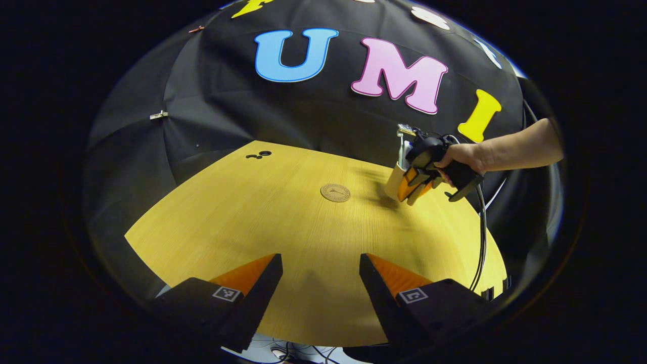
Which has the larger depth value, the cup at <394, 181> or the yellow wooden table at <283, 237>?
cup
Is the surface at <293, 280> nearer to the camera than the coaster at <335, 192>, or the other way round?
surface at <293, 280>
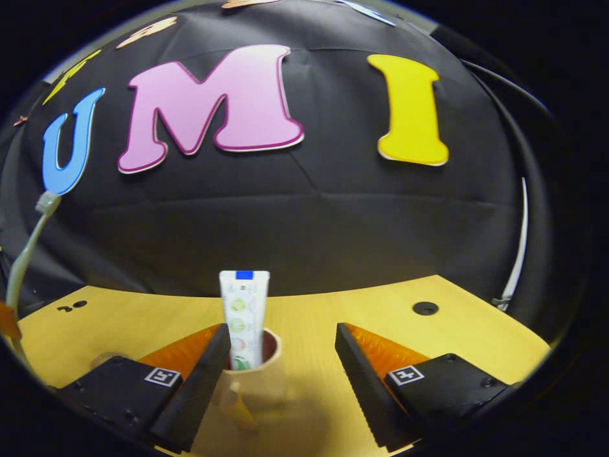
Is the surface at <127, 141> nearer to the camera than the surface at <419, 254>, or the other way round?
surface at <127, 141>
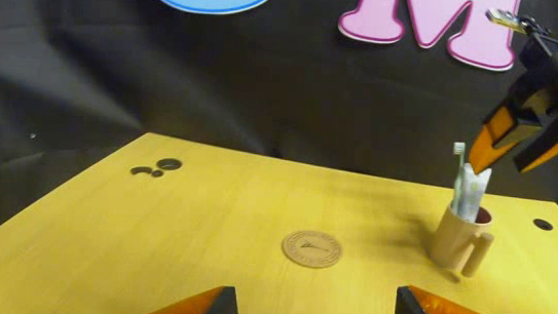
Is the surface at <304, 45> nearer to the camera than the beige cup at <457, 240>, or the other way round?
beige cup at <457, 240>
